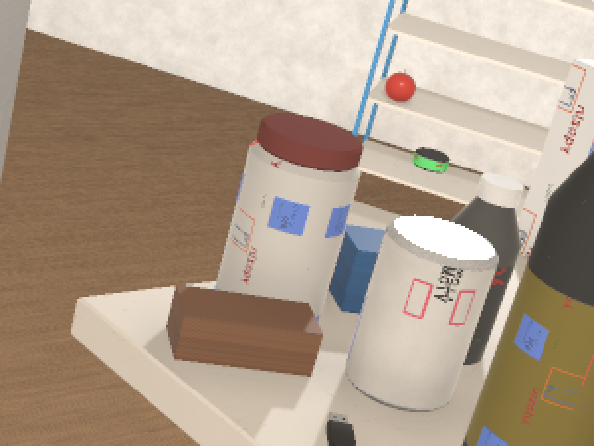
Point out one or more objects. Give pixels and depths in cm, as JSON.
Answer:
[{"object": "USB stick", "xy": [339, 435], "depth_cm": 76.1}, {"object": "jar", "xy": [292, 211], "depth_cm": 84.2}, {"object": "bottle", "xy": [587, 308], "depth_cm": 65.4}]

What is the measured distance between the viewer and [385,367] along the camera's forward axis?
0.816 m

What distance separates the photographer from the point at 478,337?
2.993ft

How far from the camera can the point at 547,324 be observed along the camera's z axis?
2.188 feet

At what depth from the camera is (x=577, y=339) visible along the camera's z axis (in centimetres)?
66.0

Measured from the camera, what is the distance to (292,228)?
2.776 feet

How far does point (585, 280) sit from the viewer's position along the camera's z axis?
65.2 centimetres

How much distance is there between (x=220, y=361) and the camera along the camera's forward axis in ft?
2.696
